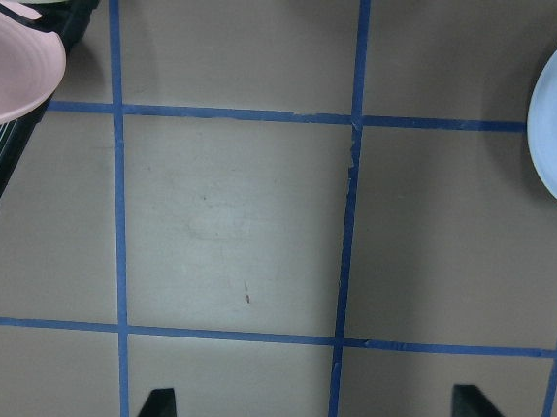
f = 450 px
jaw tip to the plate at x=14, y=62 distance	0.409m
